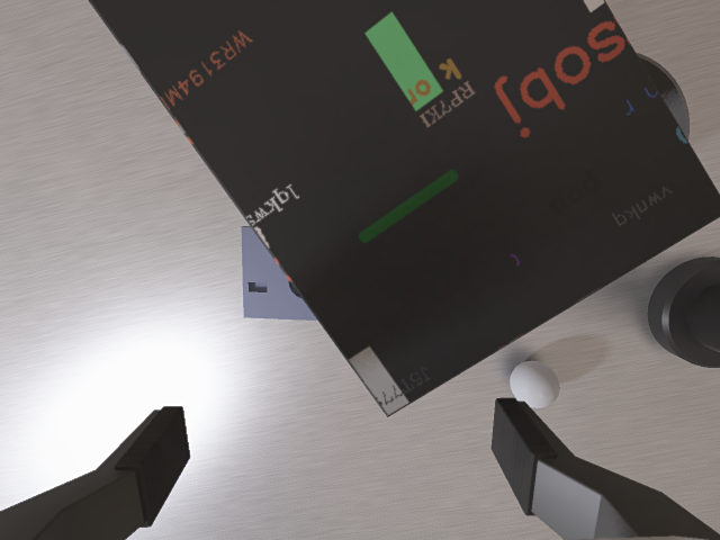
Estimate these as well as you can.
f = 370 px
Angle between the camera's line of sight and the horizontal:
81 degrees
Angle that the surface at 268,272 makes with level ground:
0 degrees
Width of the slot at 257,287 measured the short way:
0.9 centimeters
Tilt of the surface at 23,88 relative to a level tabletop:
0 degrees
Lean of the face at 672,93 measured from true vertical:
9 degrees
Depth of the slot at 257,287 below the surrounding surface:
0.5 centimeters
